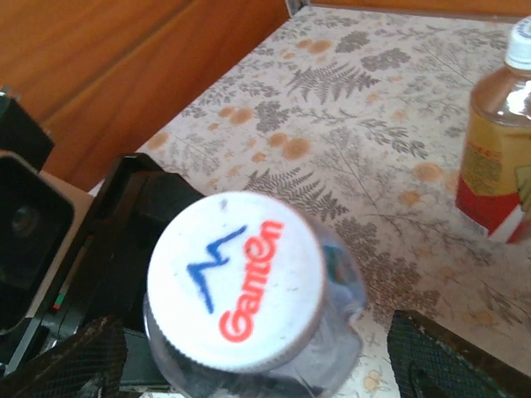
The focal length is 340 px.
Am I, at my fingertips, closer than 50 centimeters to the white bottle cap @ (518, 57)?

yes

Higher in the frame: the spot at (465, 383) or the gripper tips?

the gripper tips

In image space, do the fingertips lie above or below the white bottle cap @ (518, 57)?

below

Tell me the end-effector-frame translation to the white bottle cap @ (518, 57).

15.3 centimeters to the right, 6.4 centimeters up, 14.7 centimeters forward

